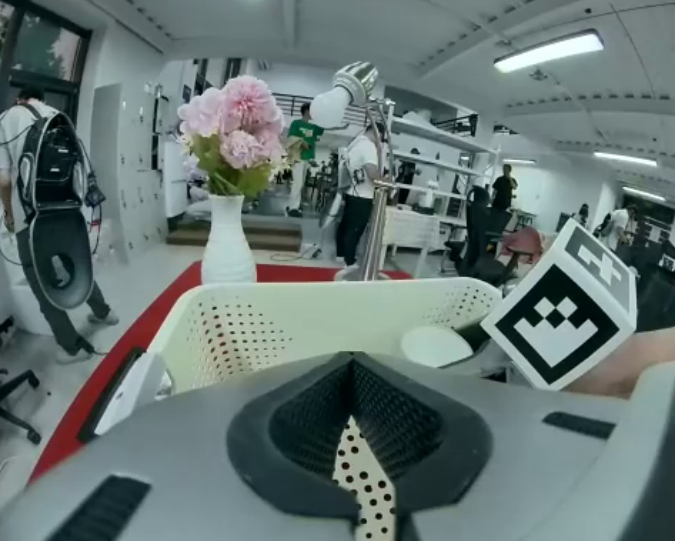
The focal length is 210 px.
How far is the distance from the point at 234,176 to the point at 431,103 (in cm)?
538.5

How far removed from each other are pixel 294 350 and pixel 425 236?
2.145 metres

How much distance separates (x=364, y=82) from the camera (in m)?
0.233

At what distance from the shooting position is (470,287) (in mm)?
273

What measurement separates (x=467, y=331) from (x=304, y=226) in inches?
130.40

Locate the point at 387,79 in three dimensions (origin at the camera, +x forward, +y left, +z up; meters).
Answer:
(2.354, -0.693, 2.722)

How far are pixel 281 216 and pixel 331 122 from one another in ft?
11.408

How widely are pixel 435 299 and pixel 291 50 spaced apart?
3.532m

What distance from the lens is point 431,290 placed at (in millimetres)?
259

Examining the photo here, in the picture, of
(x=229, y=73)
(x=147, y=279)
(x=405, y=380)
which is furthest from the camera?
(x=229, y=73)

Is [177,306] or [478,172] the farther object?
[478,172]

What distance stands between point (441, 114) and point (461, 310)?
5446 mm

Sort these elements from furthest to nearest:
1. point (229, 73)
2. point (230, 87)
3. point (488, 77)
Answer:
point (229, 73), point (488, 77), point (230, 87)

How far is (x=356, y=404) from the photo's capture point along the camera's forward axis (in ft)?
0.331

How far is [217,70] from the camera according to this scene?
3.224m

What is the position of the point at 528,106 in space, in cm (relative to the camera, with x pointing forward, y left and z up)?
(217.6, -311.6, 261.5)

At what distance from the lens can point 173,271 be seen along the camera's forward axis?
6.074 feet

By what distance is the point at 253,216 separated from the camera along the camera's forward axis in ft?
10.826

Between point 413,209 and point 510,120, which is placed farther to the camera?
point 510,120

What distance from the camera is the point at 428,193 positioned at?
2020 mm

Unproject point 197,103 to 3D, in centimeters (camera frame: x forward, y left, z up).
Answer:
(17.4, 15.7, 17.9)

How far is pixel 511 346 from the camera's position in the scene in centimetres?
10.5

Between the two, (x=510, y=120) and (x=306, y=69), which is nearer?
(x=510, y=120)
